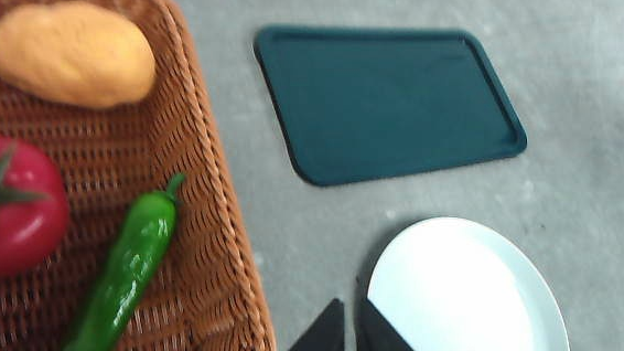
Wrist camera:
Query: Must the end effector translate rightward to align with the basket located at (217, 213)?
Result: No
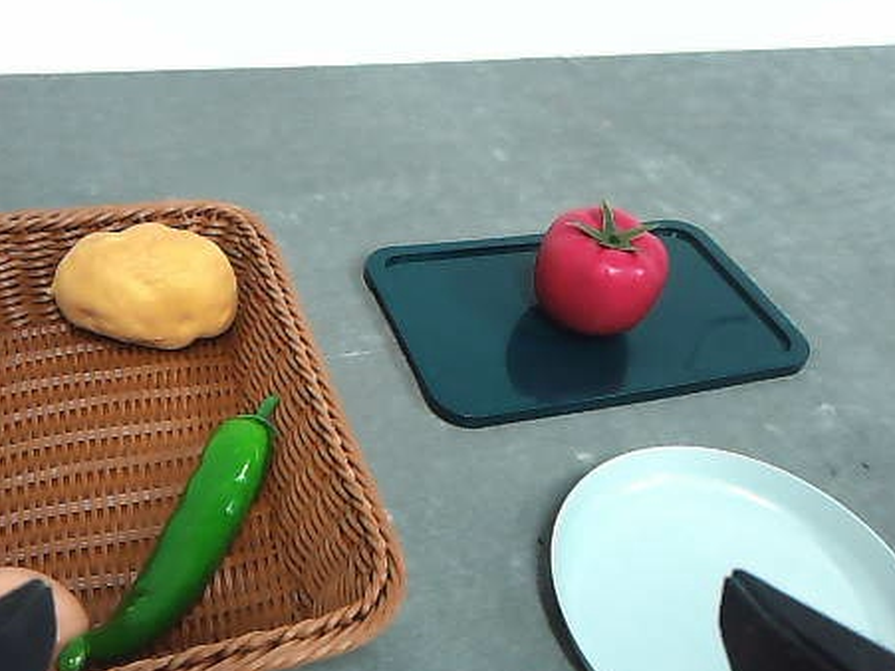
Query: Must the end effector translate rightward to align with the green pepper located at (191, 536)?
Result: No
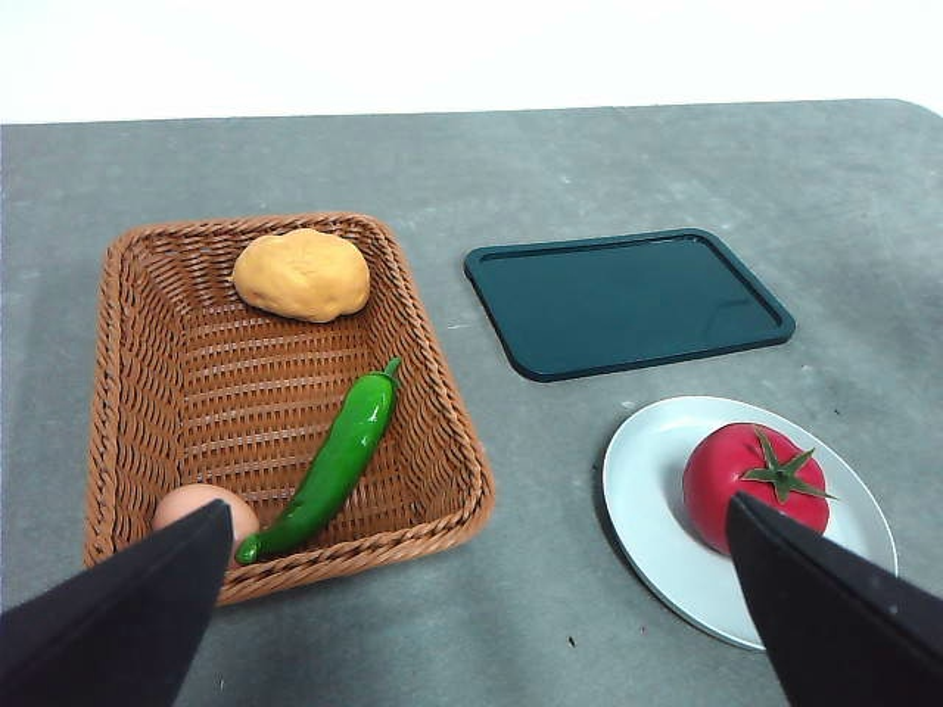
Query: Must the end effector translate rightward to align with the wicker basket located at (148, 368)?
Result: No
